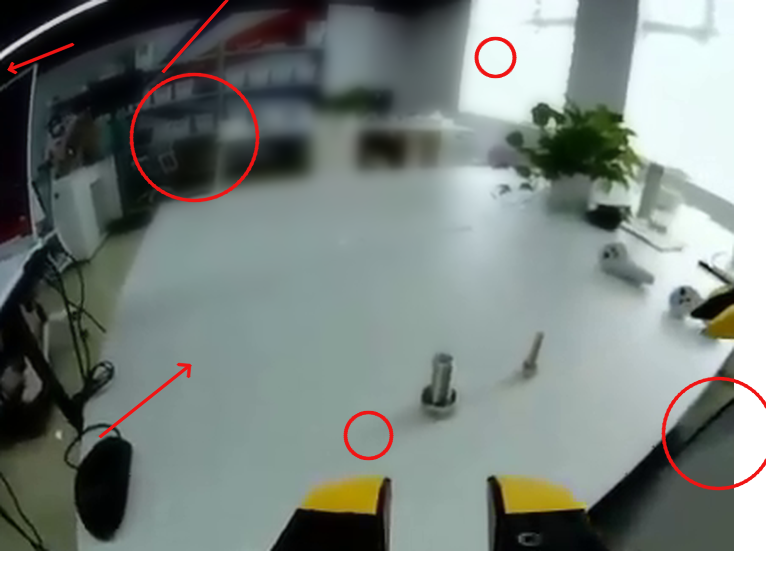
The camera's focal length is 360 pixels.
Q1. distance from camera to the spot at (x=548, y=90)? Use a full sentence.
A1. Seen from the camera, the spot at (x=548, y=90) lies at a depth of 286.4 centimeters.

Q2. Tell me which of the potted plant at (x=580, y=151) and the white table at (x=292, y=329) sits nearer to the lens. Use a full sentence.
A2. Out of the potted plant at (x=580, y=151) and the white table at (x=292, y=329), closest to the camera is the white table.

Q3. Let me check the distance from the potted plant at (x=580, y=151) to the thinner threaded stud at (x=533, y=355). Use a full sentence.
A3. A straight line from the potted plant at (x=580, y=151) to the thinner threaded stud at (x=533, y=355) would be 77.7 centimeters long.

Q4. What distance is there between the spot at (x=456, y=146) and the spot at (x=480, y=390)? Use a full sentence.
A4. From the spot at (x=456, y=146) to the spot at (x=480, y=390) it is 333.4 centimeters.

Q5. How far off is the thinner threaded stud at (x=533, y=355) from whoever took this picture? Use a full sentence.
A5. Looking through the camera, the thinner threaded stud at (x=533, y=355) is about 35.4 centimeters away.

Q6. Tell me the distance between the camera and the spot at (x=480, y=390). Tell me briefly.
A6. The spot at (x=480, y=390) is at a depth of 35.2 centimeters.

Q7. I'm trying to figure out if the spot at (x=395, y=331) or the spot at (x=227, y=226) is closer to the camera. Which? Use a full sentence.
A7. The spot at (x=395, y=331) and the spot at (x=227, y=226) differ in depth, and the closer of them is the spot at (x=395, y=331).

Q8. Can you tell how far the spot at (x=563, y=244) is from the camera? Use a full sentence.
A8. The spot at (x=563, y=244) appears at a camera distance of 71.5 centimeters.

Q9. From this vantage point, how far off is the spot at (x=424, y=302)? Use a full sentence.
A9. The distance from the camera to the spot at (x=424, y=302) is 50.4 centimeters.

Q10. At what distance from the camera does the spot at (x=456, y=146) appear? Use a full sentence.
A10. The camera is separated from the spot at (x=456, y=146) by 329.2 centimeters.

